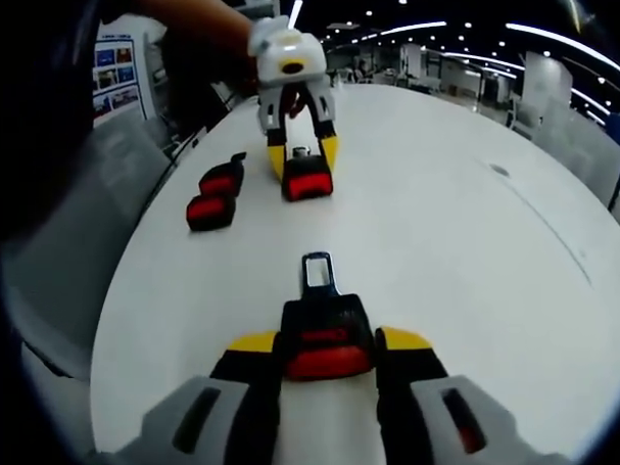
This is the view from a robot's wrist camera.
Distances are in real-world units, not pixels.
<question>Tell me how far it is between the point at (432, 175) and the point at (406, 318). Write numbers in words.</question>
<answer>two hundred twenty millimetres</answer>
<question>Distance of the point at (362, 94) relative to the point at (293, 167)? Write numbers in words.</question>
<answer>nine hundred twenty-two millimetres</answer>
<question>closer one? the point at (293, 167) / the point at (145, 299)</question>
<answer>the point at (145, 299)</answer>
